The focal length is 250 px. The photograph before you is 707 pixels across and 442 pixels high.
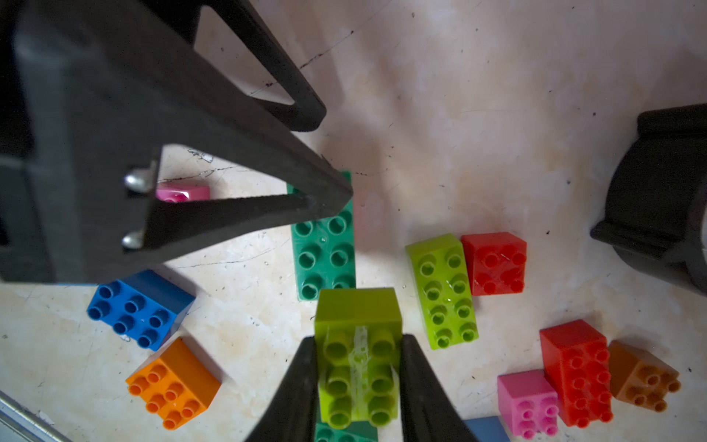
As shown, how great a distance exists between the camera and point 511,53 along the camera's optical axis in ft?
0.471

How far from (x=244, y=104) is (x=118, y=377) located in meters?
0.245

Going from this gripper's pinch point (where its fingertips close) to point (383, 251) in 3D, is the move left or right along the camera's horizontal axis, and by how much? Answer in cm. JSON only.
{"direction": "right", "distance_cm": 1.9}

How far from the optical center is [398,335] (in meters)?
0.090

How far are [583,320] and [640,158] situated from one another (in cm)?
10.8

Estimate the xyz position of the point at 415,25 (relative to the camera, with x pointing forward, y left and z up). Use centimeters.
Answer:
(14.0, -3.4, 10.1)

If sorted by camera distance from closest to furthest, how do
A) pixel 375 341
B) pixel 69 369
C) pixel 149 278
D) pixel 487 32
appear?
pixel 375 341 → pixel 487 32 → pixel 149 278 → pixel 69 369

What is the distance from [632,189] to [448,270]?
0.118 meters

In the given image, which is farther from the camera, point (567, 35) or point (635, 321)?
point (635, 321)

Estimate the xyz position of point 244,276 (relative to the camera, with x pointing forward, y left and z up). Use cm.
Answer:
(17.2, 7.7, -3.8)

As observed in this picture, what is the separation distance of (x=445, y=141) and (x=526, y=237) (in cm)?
8.3

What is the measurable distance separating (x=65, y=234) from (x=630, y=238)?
243 mm

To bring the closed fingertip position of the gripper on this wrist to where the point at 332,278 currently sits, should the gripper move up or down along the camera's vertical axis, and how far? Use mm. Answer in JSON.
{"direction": "up", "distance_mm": 21}

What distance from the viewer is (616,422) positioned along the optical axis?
201 millimetres

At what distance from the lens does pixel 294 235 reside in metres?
0.124

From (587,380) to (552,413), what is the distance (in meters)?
0.031

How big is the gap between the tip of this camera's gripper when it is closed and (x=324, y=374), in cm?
1.3

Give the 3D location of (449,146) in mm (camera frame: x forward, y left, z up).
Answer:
(154, -59, 41)

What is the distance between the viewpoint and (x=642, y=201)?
14.3cm

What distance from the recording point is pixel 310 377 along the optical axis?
0.074m

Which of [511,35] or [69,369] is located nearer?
[511,35]

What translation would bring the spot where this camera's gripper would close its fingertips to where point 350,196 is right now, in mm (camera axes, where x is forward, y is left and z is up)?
(4, 2, 58)

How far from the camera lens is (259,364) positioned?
0.614 feet

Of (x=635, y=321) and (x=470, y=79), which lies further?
(x=635, y=321)

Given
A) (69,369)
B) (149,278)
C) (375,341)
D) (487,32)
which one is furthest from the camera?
(69,369)

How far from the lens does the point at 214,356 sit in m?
0.185

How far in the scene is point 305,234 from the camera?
121 mm
